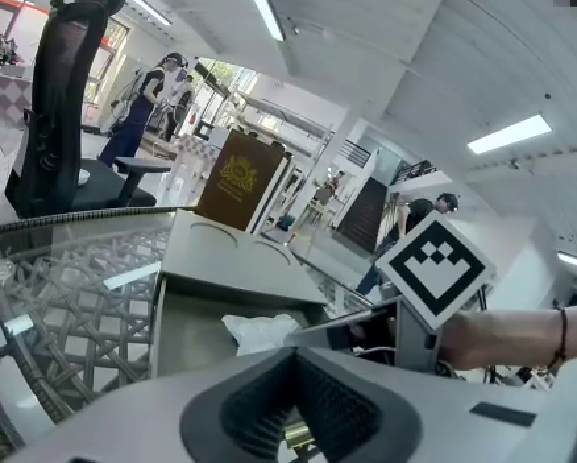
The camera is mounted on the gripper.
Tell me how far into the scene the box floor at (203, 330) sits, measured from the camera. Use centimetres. approximately 18.7 cm
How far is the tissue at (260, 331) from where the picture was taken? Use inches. approximately 7.5 in
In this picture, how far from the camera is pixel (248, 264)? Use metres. approximately 0.285 m
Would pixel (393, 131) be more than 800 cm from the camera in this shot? no
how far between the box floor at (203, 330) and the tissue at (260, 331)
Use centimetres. approximately 6.1 cm
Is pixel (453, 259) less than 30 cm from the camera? yes
